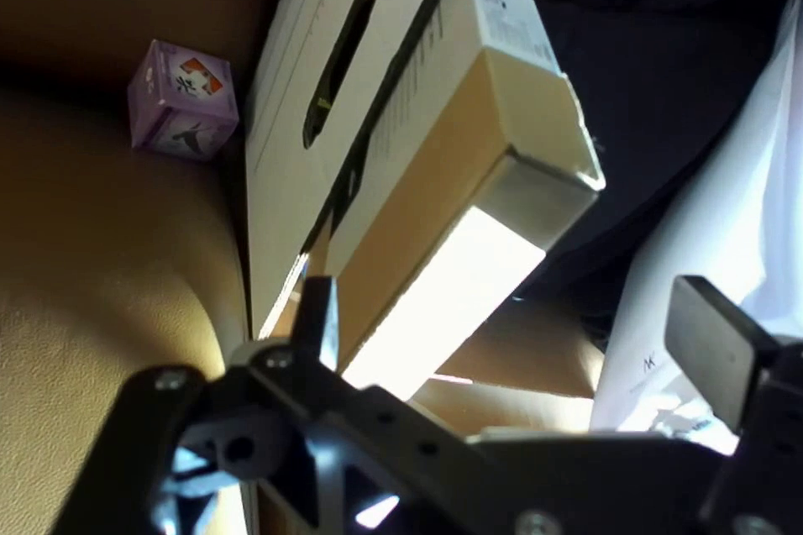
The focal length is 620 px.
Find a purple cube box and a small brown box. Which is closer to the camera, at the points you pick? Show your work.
Purple cube box: pixel (185, 102), depth ≈ 44.6 cm
Small brown box: pixel (428, 161), depth ≈ 19.1 cm
Compare the depths: 19.1 < 44.6
Answer: small brown box
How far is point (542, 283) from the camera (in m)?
0.48
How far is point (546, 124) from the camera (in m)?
0.16
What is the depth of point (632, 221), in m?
0.43
